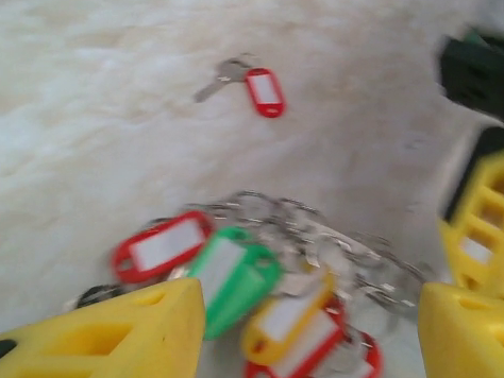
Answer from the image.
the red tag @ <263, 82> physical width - 22 mm
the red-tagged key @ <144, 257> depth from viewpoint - 196 mm
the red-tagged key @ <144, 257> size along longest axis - 49 mm
